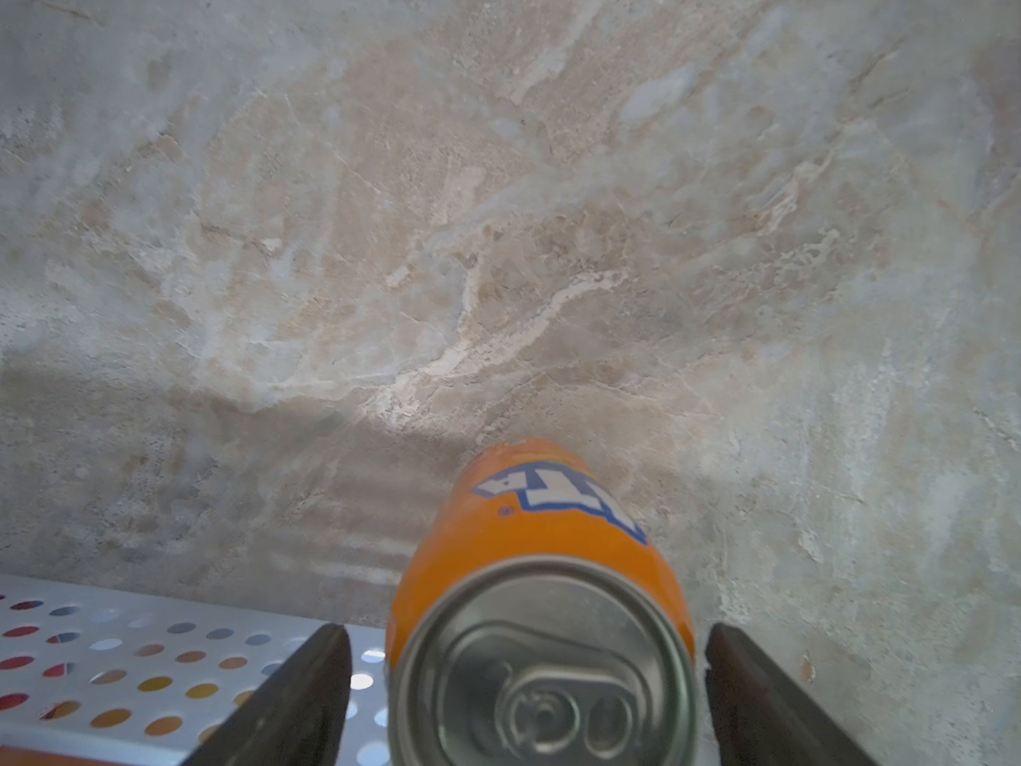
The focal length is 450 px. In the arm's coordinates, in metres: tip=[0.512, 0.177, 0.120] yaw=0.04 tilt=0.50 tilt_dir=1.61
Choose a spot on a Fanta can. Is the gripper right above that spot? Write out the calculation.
Fanta can: at (540, 633)
Spot straight below the gripper: (529, 647)
Gap right in the image ~ 0.001 m
Gap up in the image ~ 0.010 m
Image right, in the arm's axes = (cos(yaw), sin(yaw)) = (cos(0.04), sin(0.04)) = (0.999, 0.040)
Image up, in the arm's axes = (-sin(yaw), cos(yaw)) = (-0.040, 0.999)
Move = gap right * image right + gap up * image up = 0.001 * (0.999, 0.040) + 0.010 * (-0.040, 0.999) = (0.001, 0.010) m
New position = tip + move = (0.512, 0.177) + (0.001, 0.010) = (0.513, 0.187) m
Distance to move = sqrt(0.001**2 + 0.010**2) = 0.010 m
Lined up (within 0.02 m)? 0.010 < 0.02, so yes
